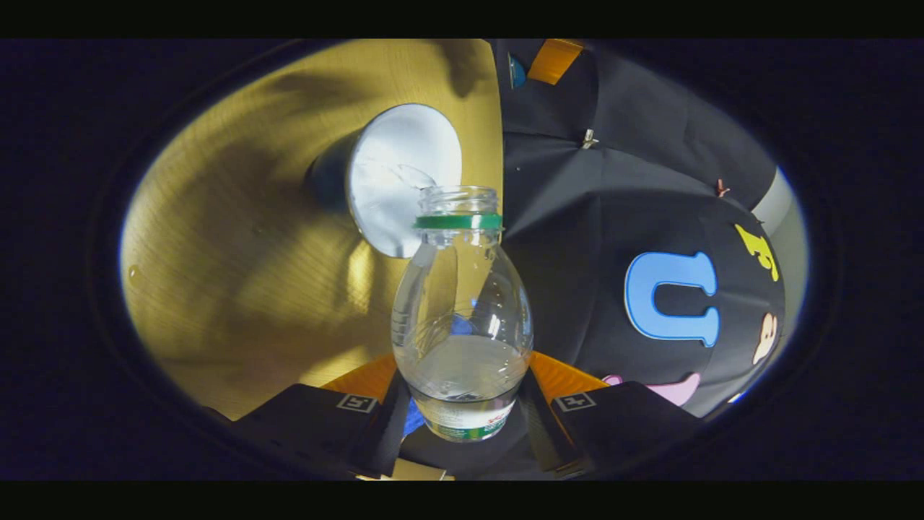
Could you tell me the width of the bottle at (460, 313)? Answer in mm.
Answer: 57 mm.
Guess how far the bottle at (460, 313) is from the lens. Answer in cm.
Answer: 8.7 cm.
